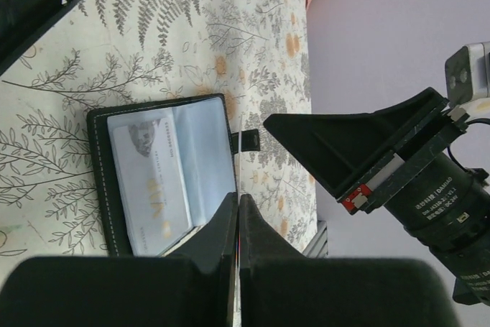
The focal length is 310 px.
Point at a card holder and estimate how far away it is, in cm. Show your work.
Position in the image: (165, 143)
Endpoints: (169, 100), (186, 233)
Size in pixels = √((186 − 169)² + (233 − 100)²) = 134 px
True size ≈ 9.9 cm
Depth = focal length × true size / size in pixels = 310 × 9.9 / 134 = 22.9 cm
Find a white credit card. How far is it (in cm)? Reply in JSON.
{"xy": [144, 141], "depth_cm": 19.5}
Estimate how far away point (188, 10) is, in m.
0.255
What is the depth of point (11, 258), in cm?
13.5
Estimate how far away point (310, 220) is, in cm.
58.2
